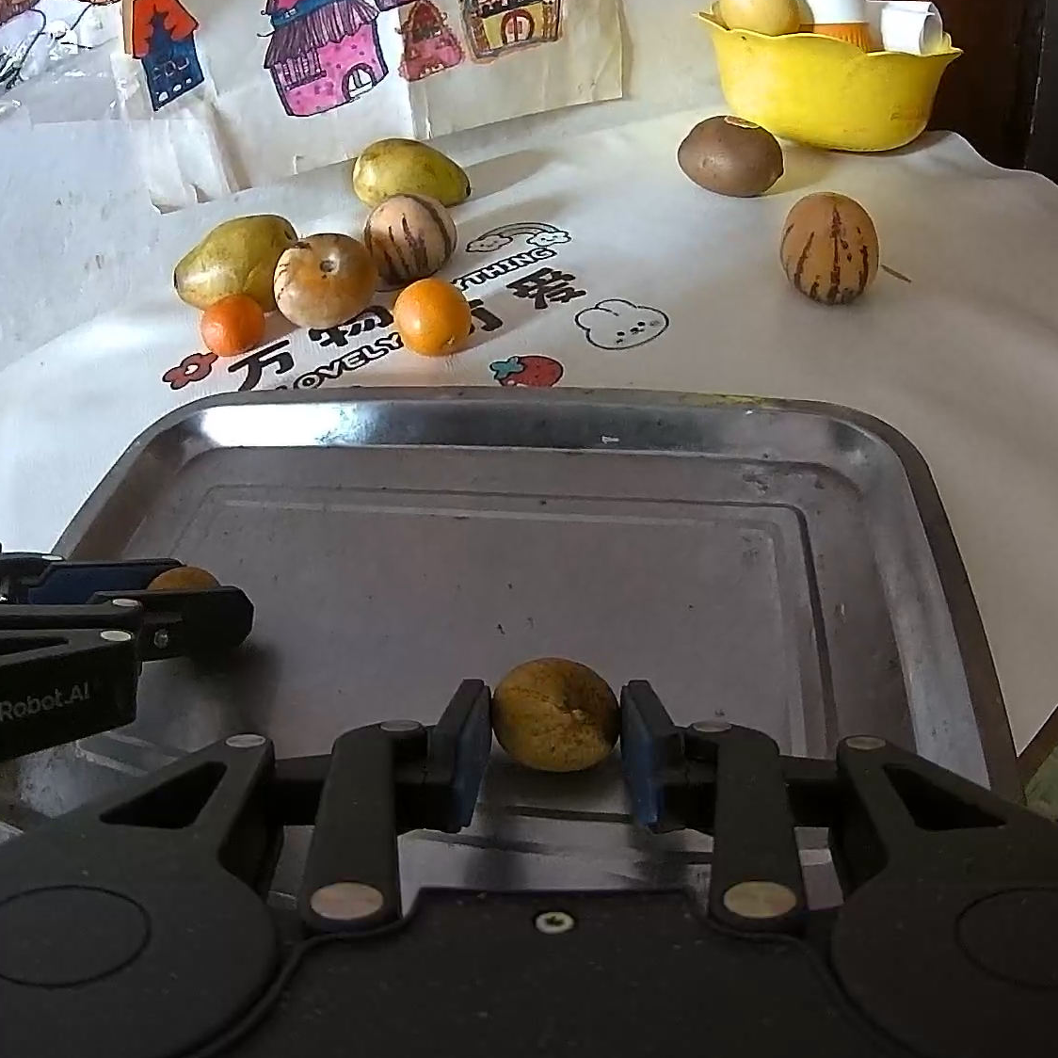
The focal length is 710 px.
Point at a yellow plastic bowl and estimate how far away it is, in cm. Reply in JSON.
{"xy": [830, 98], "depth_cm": 39.7}
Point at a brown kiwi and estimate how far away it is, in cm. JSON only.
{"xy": [731, 156], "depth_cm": 37.2}
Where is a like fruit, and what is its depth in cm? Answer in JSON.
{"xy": [554, 726], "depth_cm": 13.4}
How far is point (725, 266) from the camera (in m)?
0.338
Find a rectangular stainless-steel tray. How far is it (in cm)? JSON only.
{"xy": [877, 484], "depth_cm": 22.1}
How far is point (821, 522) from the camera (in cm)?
21.9
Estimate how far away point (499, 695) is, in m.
0.139
